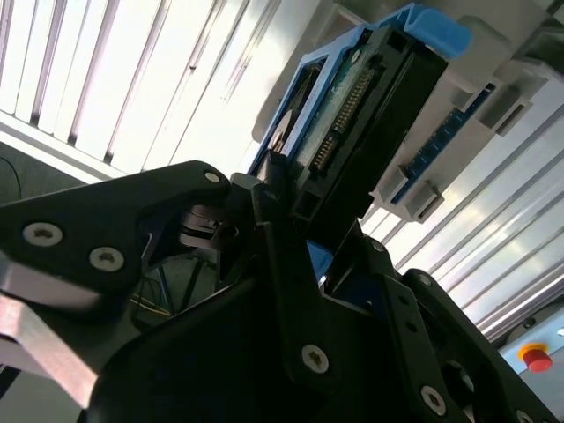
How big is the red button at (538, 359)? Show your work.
Real span ≈ 2.6 cm
Edge pixels: (527, 365), (547, 355)
Span in the image = √((547 − 527)² + (365 − 355)²) = 22 px
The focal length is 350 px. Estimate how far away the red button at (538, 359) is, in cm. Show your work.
Distance from the camera = focal length × real span / span in the image = 350 × 2.6 / 22 = 41.4 cm
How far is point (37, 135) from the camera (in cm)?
36.7
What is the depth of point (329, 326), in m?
0.074
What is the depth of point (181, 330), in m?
0.066
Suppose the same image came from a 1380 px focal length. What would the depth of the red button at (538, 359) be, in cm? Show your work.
Distance from the camera = focal length × real span / span in the image = 1380 × 2.6 / 22 = 163.1 cm
